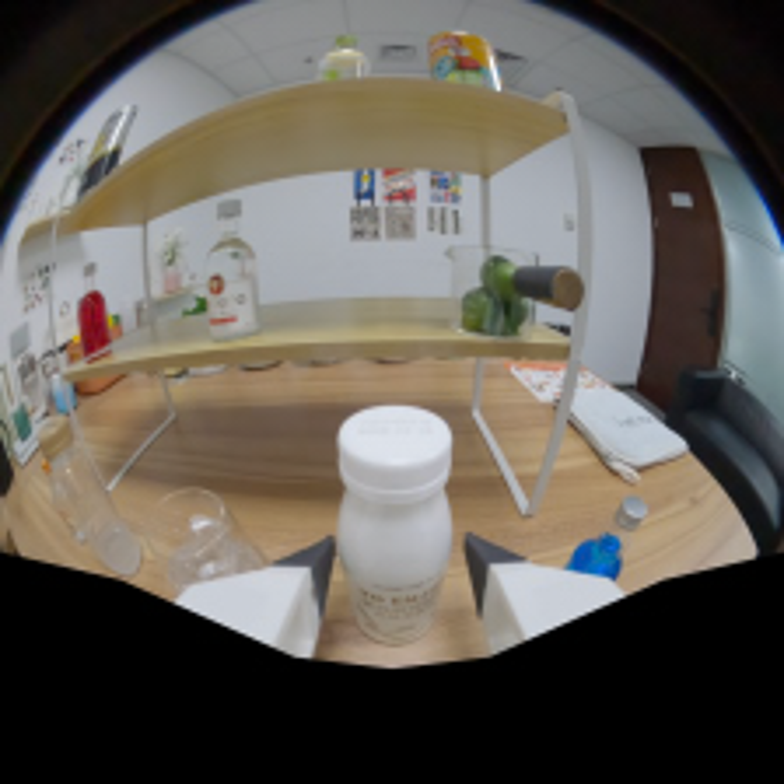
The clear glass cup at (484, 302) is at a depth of 16.8 cm.
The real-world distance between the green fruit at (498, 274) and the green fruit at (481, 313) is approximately 2.6 cm.
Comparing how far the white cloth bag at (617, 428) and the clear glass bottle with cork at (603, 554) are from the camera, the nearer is the clear glass bottle with cork.
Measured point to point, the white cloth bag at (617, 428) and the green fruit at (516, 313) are 29.9 cm apart.
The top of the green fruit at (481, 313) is 18.7 cm above the tabletop.
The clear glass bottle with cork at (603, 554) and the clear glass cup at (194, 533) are 26.4 cm apart.
